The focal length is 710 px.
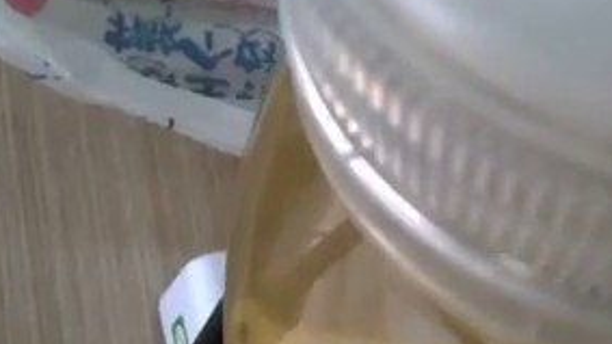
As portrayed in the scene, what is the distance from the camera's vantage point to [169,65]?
38.4cm

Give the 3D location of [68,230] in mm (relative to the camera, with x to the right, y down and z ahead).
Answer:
(-100, 26, 325)

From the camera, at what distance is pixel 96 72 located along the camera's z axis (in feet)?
0.970

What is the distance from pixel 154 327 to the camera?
0.314 m

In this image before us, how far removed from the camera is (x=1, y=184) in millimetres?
325

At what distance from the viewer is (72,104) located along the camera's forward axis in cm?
35.3

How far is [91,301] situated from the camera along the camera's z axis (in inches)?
12.27

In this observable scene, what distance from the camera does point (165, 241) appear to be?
335 millimetres

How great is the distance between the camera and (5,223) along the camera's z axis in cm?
31.7

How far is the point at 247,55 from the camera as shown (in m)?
0.399

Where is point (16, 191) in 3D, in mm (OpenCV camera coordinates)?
(-120, 10, 326)
